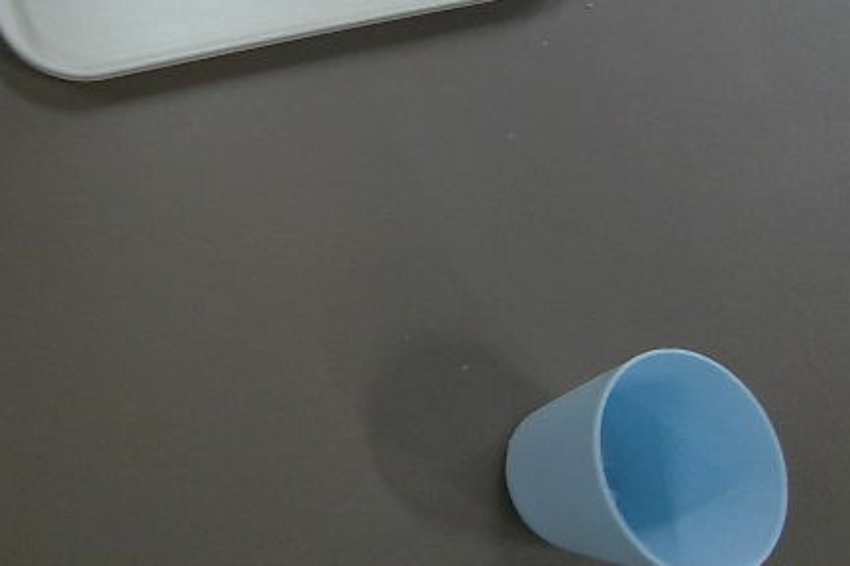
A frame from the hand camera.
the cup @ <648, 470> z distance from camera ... 36.7 centimetres.
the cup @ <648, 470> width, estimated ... 9.6 centimetres.
